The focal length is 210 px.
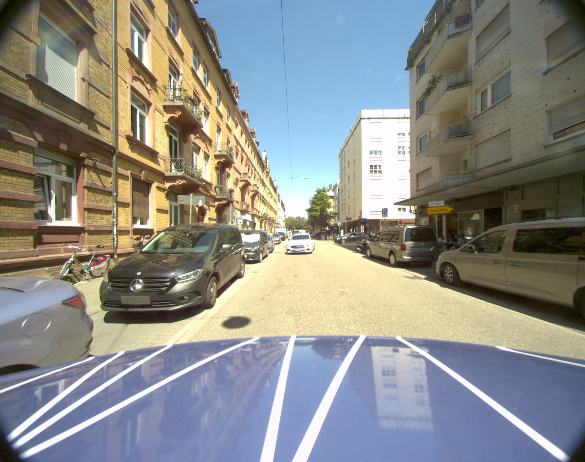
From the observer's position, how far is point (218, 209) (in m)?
18.0

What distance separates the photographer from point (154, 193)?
9699 mm

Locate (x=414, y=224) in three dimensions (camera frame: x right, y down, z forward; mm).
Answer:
(18545, -1334, 31574)

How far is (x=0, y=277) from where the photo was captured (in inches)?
182

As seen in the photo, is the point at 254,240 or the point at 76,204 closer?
the point at 76,204

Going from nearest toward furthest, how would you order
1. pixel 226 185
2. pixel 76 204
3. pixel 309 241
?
pixel 76 204 → pixel 309 241 → pixel 226 185

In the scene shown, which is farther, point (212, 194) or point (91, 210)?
point (212, 194)

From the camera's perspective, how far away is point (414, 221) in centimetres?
3161

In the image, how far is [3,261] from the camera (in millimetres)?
4662

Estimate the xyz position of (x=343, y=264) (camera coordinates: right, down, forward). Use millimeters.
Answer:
(2597, 1606, 10618)

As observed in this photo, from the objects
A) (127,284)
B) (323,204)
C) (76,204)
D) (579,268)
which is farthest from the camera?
(323,204)

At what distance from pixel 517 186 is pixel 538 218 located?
59.2 inches

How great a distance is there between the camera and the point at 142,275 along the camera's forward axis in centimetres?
333

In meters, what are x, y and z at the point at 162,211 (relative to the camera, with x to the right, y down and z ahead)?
(-6.52, -1.10, 10.24)

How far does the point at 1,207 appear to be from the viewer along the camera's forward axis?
15.2 ft

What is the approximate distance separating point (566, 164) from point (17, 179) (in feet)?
50.0

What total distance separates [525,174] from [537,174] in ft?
1.00

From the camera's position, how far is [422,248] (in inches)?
319

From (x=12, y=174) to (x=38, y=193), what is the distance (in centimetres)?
268

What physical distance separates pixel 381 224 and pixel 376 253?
22550 mm

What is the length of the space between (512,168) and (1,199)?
1657 cm

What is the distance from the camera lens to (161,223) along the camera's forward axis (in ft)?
33.3
